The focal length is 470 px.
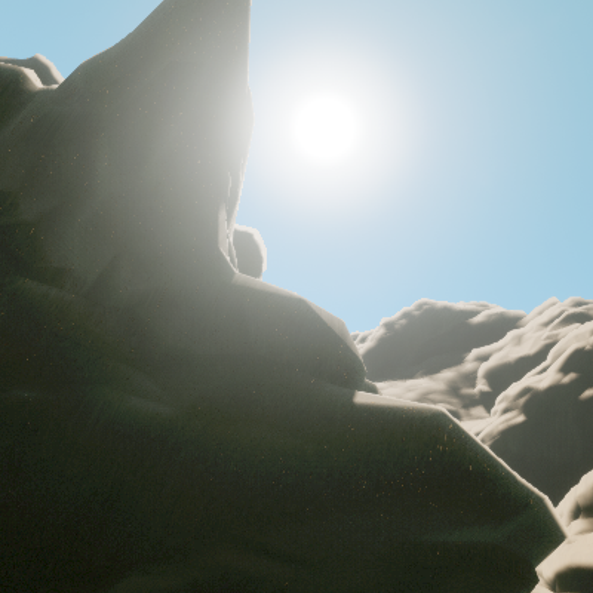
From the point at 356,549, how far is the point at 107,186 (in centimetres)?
379

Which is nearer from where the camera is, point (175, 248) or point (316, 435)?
point (316, 435)

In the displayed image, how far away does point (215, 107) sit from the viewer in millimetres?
4306

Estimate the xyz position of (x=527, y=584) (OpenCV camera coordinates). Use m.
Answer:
(1.56, 1.96, 3.04)

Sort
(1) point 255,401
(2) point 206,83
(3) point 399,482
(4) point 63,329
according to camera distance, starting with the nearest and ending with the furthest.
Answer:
(3) point 399,482 → (1) point 255,401 → (4) point 63,329 → (2) point 206,83

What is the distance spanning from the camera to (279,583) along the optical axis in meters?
3.04

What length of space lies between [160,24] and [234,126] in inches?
42.4

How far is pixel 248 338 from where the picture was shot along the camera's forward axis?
4.14 meters

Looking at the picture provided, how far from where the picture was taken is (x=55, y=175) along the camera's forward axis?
4526 millimetres

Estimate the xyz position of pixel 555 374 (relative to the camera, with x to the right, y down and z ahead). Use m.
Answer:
(24.81, 7.71, 45.51)

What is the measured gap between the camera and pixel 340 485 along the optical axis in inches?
106

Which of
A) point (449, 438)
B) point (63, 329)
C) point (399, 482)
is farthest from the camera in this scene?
point (63, 329)

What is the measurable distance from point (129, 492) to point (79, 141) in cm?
319

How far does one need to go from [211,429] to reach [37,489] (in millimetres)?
1163

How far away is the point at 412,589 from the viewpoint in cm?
295

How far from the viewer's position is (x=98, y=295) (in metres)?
4.62

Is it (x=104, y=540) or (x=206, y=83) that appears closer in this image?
(x=104, y=540)

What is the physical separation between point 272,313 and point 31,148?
108 inches

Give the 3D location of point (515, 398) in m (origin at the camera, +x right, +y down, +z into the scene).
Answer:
(21.73, 10.34, 46.80)

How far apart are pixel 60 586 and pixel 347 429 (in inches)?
81.1

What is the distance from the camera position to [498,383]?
65386 mm

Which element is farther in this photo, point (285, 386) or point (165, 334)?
point (165, 334)

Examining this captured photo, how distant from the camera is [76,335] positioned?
156 inches
